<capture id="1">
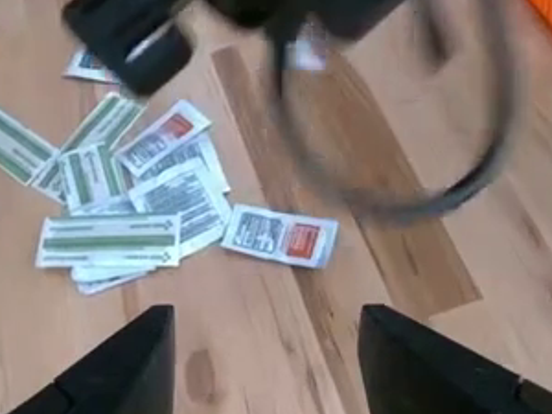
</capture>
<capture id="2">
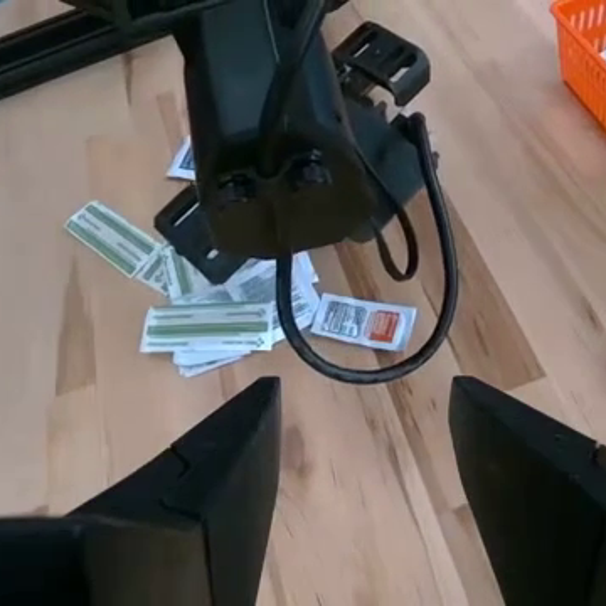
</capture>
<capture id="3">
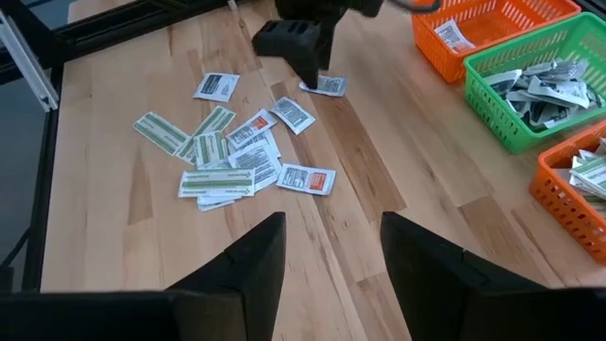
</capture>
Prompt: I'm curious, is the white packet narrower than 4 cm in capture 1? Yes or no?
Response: yes

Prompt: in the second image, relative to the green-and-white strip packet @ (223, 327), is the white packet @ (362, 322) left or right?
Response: right

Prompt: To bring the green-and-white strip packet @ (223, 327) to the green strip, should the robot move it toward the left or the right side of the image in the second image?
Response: left

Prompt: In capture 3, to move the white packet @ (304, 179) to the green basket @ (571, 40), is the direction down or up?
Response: up

